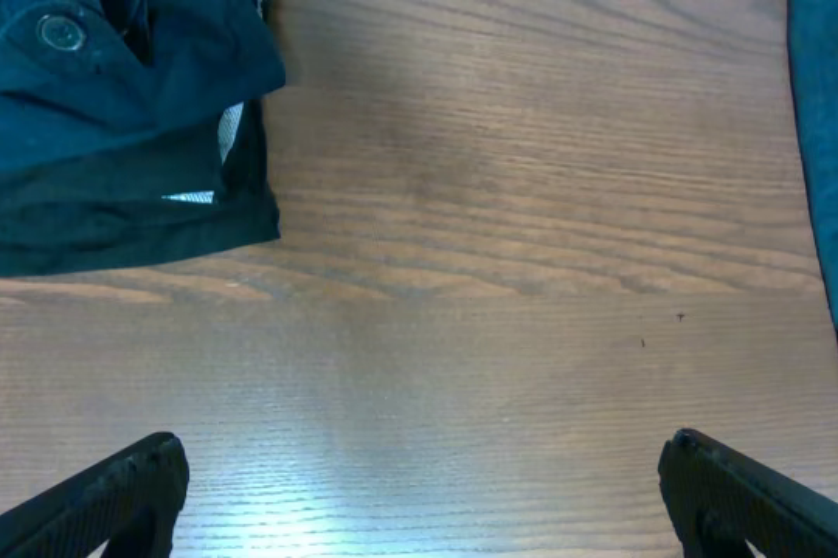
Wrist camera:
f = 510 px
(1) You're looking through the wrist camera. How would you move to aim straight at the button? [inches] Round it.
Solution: Left 6in, then up 3in
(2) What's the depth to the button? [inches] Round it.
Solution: 8in
